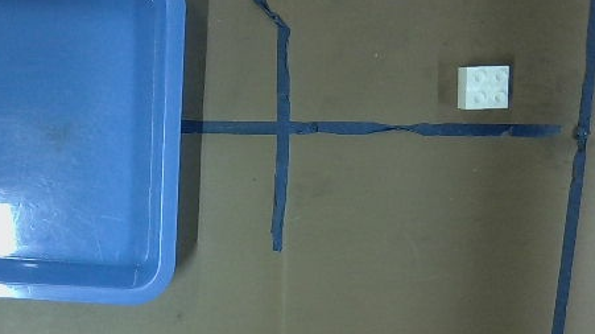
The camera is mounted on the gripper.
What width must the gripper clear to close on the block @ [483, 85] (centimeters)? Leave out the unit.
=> 3.6
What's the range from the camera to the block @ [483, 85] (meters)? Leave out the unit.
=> 0.458
